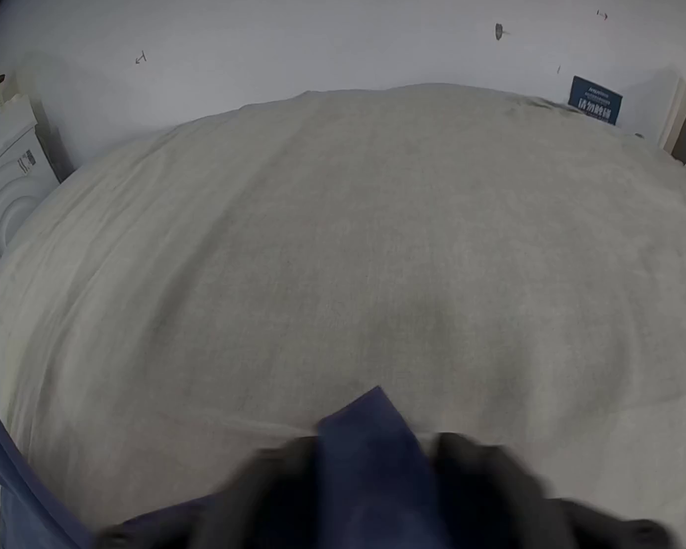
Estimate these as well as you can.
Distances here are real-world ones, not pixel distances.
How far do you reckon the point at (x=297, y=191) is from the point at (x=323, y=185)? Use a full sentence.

The Euclidean distance from the point at (x=297, y=191) to the point at (x=323, y=185) measures 0.9 inches.

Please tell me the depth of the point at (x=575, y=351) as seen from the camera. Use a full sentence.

Looking through the camera, the point at (x=575, y=351) is about 4.2 inches away.

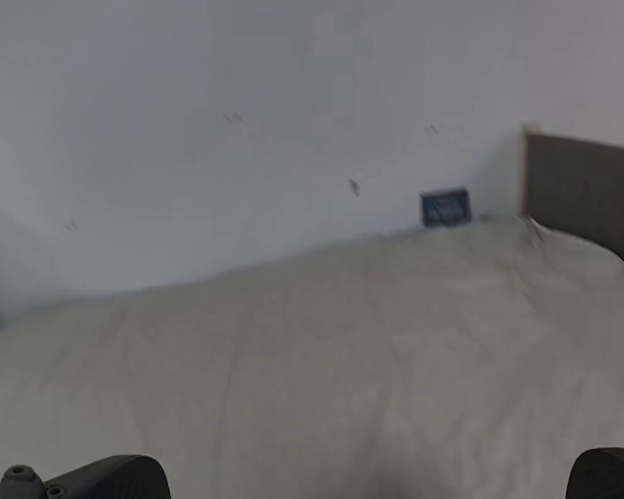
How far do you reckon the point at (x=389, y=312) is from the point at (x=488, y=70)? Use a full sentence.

The Euclidean distance from the point at (x=389, y=312) to the point at (x=488, y=70) measures 36.1 inches.

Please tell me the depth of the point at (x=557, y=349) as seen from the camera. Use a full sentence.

Looking through the camera, the point at (x=557, y=349) is about 19.2 inches away.

